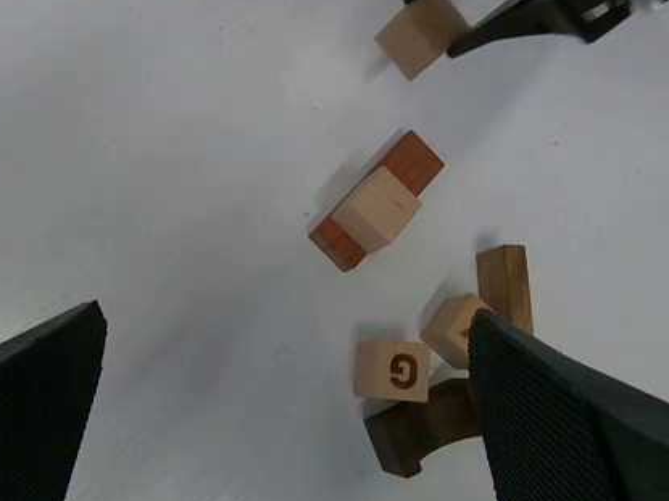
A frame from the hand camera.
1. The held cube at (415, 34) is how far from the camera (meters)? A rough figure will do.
0.31 m
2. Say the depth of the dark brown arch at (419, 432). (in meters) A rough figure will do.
0.34 m
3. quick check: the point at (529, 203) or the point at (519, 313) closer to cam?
the point at (519, 313)
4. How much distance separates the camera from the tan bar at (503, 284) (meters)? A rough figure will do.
0.36 m
